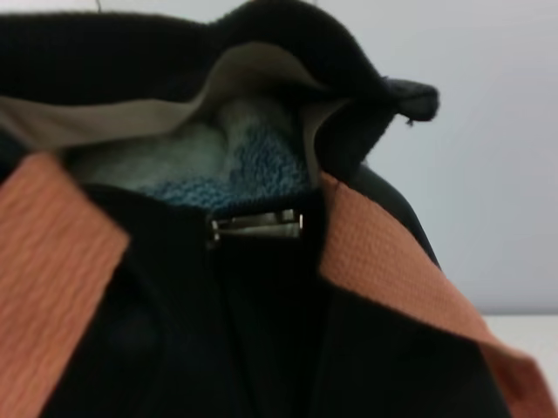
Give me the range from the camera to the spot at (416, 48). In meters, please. About 0.549 m
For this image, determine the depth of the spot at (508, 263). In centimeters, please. About 65.1 cm
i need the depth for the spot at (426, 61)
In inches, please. About 21.8 in
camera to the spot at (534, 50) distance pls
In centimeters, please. About 53.2 cm
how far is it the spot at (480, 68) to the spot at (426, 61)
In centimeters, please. About 5.5 cm
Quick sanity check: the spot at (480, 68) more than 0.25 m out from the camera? Yes
